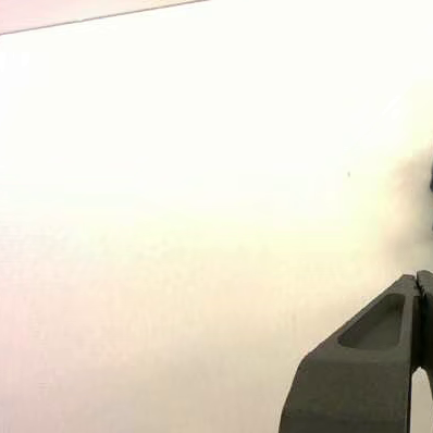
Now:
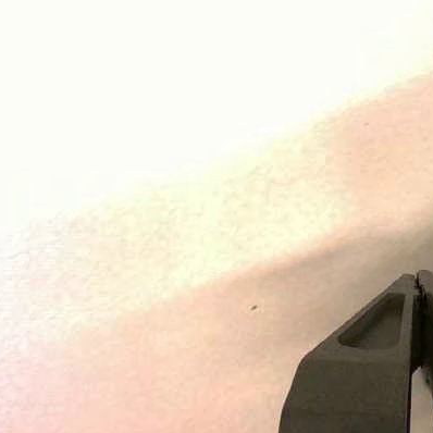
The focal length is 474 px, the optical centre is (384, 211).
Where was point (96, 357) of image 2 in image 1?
[261, 191]
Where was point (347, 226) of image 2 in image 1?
[400, 140]
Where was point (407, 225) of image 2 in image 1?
[431, 143]
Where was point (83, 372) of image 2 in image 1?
[252, 198]
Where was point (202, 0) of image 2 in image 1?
[338, 34]
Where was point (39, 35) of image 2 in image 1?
[256, 43]
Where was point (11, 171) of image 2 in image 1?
[232, 100]
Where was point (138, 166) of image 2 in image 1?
[296, 104]
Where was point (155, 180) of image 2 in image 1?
[304, 110]
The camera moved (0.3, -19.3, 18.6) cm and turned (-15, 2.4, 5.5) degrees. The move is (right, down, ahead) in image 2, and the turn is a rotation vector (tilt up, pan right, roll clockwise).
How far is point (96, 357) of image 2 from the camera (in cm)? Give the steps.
In image 1: (261, 191)
Lens distortion: small
Corrected for the turn = (261, 191) rotated by (15, -2.4, -5.5) degrees = (226, 75)
Shift in y = 75 - 357 = -282 px
Pixels from centre = 75 - 211 = -136 px
Depth = (focal length × move down - pixels from centre × move ahead) / shift = (474 × (-19.3) - (-136) × 18.6) / (-282) = (-9148.2 - (-2529.6)) / (-282) = -6618.6 / (-282) = 23.5 cm
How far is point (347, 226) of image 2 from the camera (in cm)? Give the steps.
In image 1: (400, 140)
Lens distortion: small
Corrected for the turn = (400, 140) rotated by (15, -2.4, -5.5) degrees = (367, 5)
Shift in y = 5 - 226 = -221 px
Pixels from centre = 5 - 211 = -206 px
Depth = (focal length × move down - pixels from centre × move ahead) / shift = (474 × (-19.3) - (-206) × 18.6) / (-221) = (-9148.2 - (-3831.6)) / (-221) = -5316.6 / (-221) = 24.1 cm
